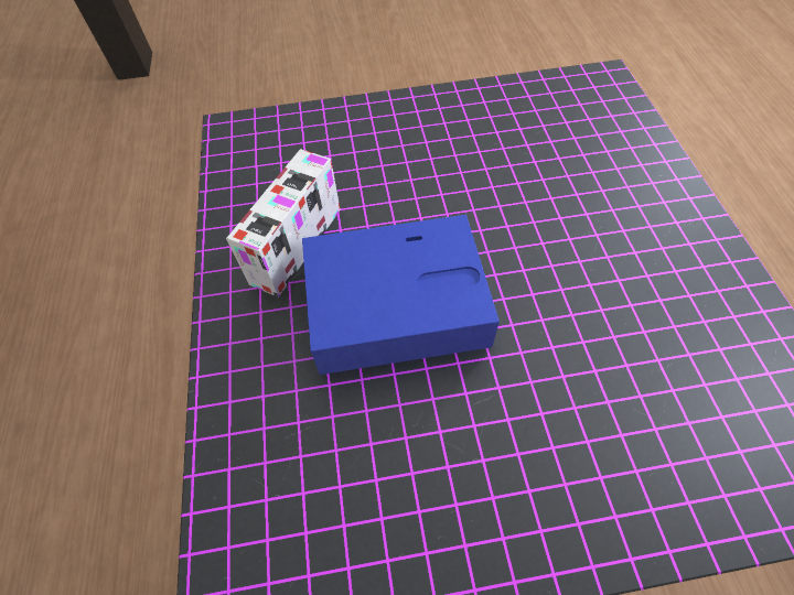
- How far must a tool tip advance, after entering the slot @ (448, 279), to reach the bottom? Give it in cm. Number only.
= 0.4
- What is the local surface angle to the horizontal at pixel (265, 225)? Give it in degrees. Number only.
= 0
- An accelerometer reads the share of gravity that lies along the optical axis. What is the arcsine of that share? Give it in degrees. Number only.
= 58
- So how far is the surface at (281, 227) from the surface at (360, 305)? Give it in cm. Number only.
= 13.8
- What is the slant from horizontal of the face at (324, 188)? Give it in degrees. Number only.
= 90
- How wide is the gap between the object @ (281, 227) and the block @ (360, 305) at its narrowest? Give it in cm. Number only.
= 1.3
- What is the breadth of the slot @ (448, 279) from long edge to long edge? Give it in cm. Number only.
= 2.8
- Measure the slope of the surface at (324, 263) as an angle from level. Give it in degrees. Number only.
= 0
